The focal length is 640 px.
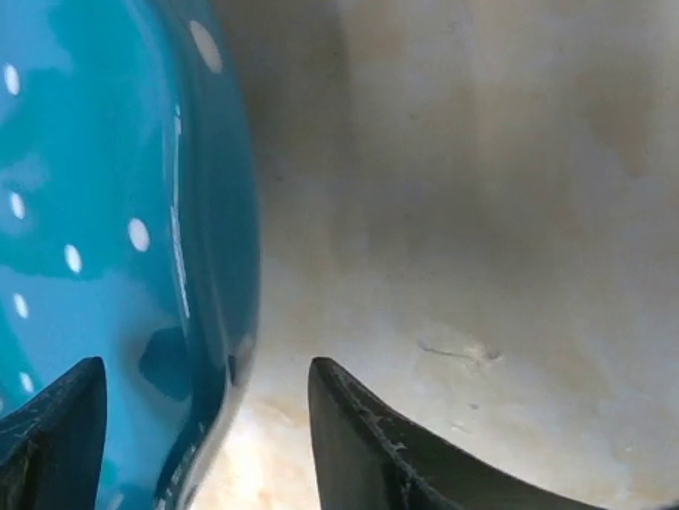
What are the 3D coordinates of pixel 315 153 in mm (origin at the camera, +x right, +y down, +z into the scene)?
(-7, -25, 164)

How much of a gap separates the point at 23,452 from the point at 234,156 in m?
0.06

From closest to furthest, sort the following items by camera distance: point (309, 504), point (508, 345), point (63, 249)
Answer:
point (508, 345) → point (63, 249) → point (309, 504)

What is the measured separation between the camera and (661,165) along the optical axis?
0.12 metres

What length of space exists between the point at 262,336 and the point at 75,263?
2.41 inches

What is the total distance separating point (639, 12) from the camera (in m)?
0.12

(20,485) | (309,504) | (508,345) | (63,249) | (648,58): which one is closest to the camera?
(20,485)

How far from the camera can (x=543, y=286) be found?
0.14 meters

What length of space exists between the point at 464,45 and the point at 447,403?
82 mm

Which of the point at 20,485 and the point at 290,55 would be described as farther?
the point at 290,55

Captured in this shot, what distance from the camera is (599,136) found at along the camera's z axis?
12.4 centimetres

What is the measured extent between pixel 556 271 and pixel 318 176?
0.06 metres

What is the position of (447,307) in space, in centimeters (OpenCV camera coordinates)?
(2.4, 1.2, 15.4)

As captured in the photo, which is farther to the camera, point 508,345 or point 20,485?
point 508,345

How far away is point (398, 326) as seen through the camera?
0.539ft

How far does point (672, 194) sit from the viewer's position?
12.0cm

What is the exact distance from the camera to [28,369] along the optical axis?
20.8 centimetres

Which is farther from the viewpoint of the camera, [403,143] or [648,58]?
[403,143]

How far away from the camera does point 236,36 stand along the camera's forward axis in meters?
0.17

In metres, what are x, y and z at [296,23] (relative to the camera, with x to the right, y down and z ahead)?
(-0.011, -0.055, 0.156)

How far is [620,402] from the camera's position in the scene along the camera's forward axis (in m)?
0.14

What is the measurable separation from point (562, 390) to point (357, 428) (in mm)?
61

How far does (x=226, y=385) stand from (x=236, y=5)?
101mm
